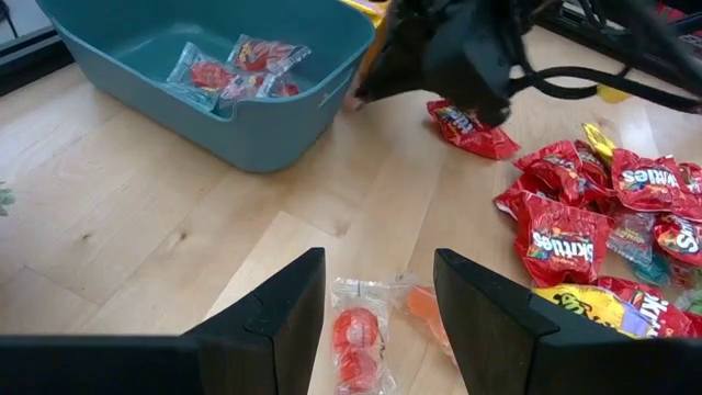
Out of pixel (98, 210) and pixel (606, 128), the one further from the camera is pixel (606, 128).
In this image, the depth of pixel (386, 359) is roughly 20 centimetres.
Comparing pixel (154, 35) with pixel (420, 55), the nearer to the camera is pixel (420, 55).
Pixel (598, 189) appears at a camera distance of 30 centimetres.
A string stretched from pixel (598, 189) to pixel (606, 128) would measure 17 centimetres.
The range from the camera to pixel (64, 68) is 27 centimetres.
